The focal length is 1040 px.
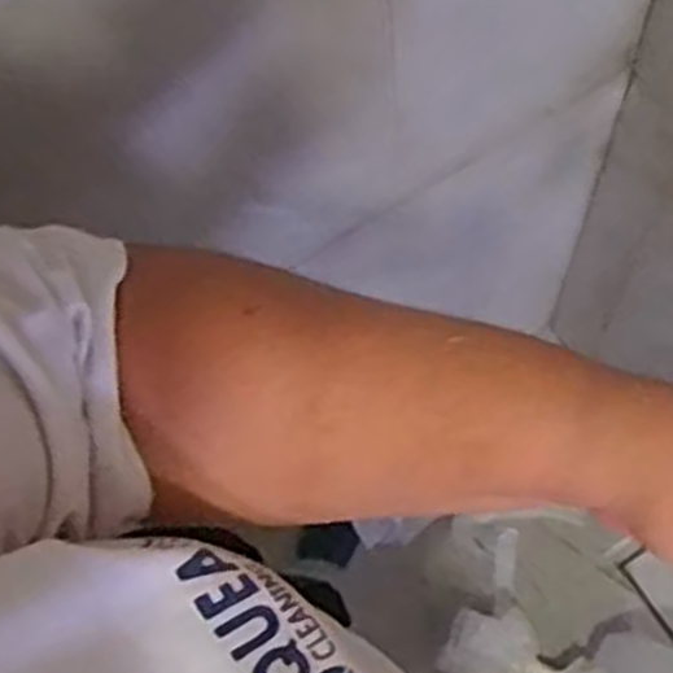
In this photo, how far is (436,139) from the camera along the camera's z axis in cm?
71.3

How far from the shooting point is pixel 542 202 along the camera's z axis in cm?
89.8

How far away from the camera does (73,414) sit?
0.304 m

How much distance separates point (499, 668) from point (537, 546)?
0.161 meters

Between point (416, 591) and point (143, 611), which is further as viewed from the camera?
point (416, 591)

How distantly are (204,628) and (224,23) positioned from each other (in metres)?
0.328

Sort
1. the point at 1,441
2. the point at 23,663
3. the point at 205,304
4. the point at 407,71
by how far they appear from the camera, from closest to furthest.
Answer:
the point at 23,663
the point at 1,441
the point at 205,304
the point at 407,71

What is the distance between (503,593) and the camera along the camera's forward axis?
119.9 cm

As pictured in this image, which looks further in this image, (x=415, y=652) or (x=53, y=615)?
(x=415, y=652)

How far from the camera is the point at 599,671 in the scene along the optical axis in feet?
3.646

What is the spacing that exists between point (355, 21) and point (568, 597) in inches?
33.36

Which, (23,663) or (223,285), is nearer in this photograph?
(23,663)

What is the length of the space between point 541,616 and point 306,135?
77.6 centimetres

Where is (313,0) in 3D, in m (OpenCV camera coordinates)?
(-0.010, -0.163, 0.527)

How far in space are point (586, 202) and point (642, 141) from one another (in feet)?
0.309

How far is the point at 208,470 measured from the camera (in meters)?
0.324

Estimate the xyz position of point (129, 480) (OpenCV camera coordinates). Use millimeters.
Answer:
(-62, 44, 319)

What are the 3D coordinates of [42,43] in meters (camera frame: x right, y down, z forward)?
(-0.121, -0.121, 0.461)

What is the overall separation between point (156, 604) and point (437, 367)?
0.102 m

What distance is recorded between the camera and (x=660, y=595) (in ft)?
3.907

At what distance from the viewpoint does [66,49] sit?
0.472 metres

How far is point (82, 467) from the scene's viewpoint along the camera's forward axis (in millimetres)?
307

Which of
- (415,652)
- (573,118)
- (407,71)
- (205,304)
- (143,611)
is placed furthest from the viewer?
(415,652)
